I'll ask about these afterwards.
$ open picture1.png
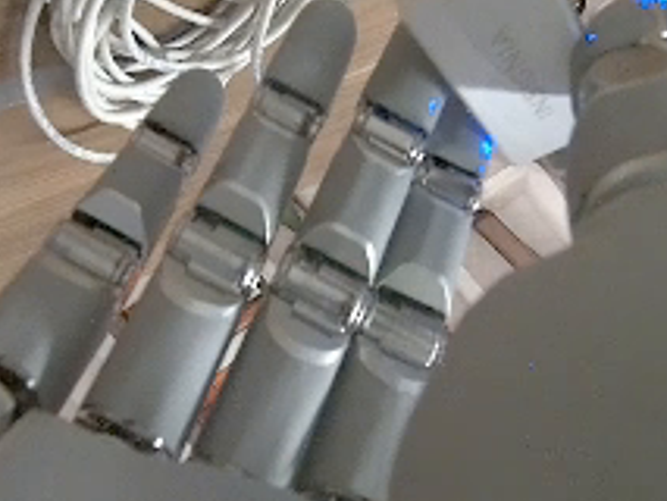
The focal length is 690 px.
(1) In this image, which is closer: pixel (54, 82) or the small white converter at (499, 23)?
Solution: The small white converter at (499, 23)
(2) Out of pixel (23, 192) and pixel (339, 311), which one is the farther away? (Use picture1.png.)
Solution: Pixel (23, 192)
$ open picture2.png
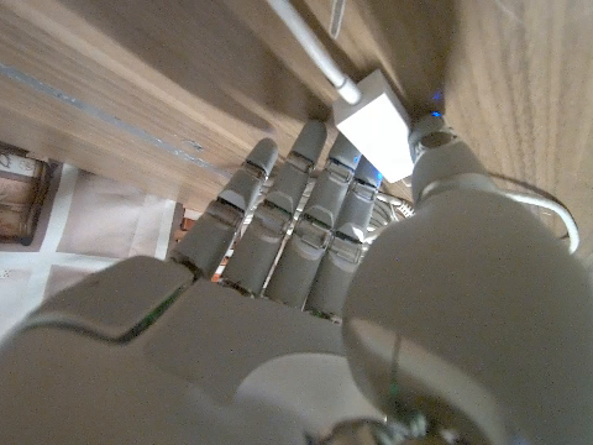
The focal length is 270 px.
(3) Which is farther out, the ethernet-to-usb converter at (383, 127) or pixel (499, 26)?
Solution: The ethernet-to-usb converter at (383, 127)
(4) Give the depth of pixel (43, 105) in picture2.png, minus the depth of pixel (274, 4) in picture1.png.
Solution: -16.0 centimeters
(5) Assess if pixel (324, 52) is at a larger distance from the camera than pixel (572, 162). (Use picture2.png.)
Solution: No
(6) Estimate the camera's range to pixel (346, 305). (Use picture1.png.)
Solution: 11.6 centimeters
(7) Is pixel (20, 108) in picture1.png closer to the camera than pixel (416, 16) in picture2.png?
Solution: No
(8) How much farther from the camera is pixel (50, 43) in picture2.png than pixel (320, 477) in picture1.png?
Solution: 2.9 centimeters
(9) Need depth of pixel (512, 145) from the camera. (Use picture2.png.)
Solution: 13.5 centimeters
